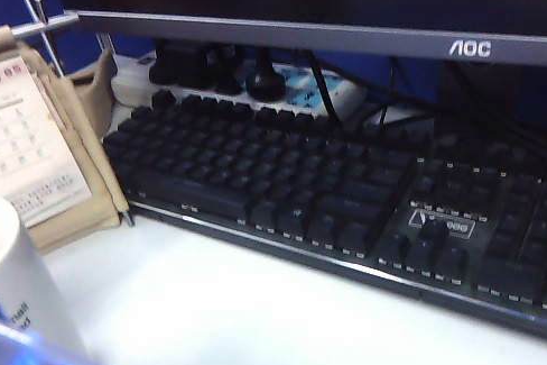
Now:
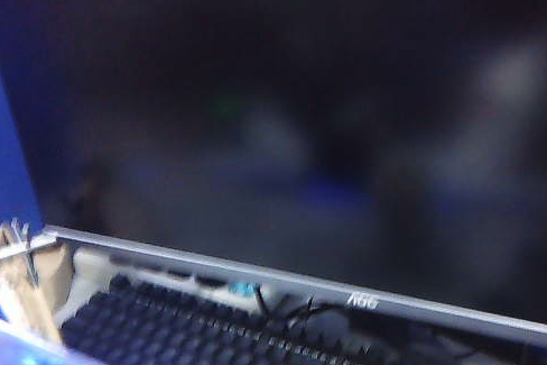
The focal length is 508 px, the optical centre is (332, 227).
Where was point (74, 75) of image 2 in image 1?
out of view
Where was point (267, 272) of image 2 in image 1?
[338, 27]
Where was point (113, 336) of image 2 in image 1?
[161, 146]
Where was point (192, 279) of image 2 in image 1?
[244, 93]
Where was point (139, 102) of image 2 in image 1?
out of view
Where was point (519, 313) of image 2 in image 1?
out of view
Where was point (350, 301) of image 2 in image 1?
[453, 51]
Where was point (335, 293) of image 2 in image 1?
[432, 43]
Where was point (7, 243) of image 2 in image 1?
[22, 23]
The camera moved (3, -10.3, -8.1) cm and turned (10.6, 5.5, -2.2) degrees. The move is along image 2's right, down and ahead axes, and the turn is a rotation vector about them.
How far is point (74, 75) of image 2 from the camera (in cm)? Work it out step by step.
In image 1: out of view, so can't triangulate
Depth ≈ 39.1 cm
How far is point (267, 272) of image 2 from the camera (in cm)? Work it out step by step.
In image 1: (338, 27)
Lens distortion: small
Corrected for the turn = (338, 27) rotated by (-10.6, -5.5, 2.2) degrees = (296, 128)
Shift in y = 128 - 272 = -144 px
Pixels from centre = 128 - 227 = -99 px
Depth = (focal length · move down - pixels from centre · move ahead) / shift = (508 · (-10.3) - (-99) · (-8.1)) / (-144) = (-5232.4 - 801.9) / (-144) = -6034.3 / (-144) = 41.9 cm
